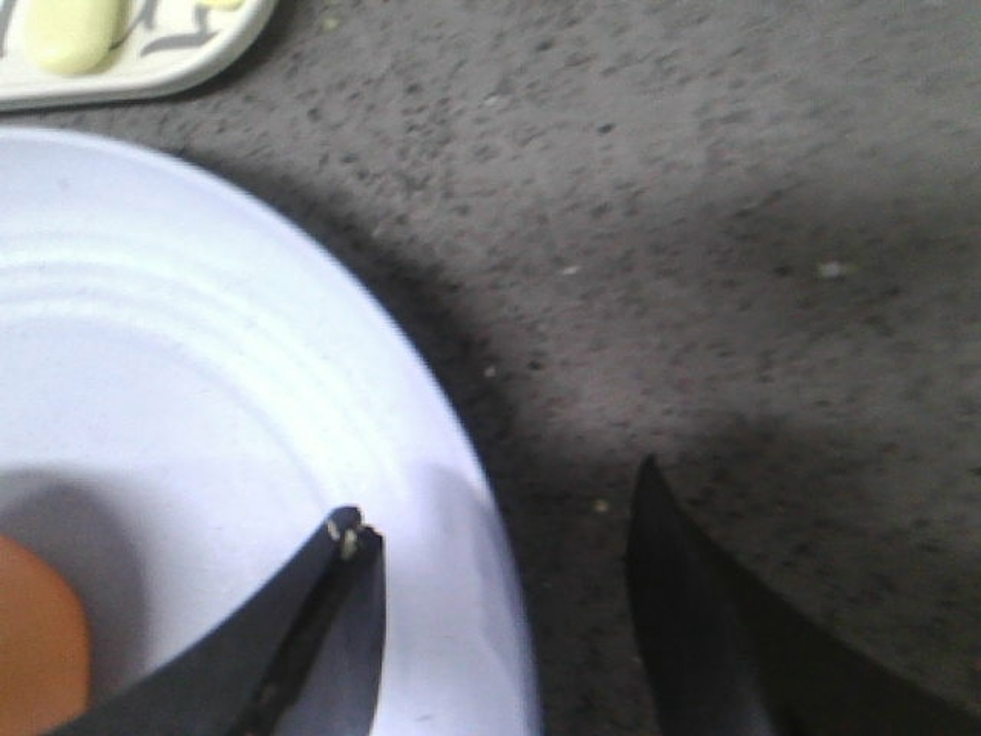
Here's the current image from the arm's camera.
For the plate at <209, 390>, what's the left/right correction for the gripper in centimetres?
6.4 left
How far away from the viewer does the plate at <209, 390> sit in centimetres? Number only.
16.6
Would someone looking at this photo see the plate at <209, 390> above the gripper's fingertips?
yes
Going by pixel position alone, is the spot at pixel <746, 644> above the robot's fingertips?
no
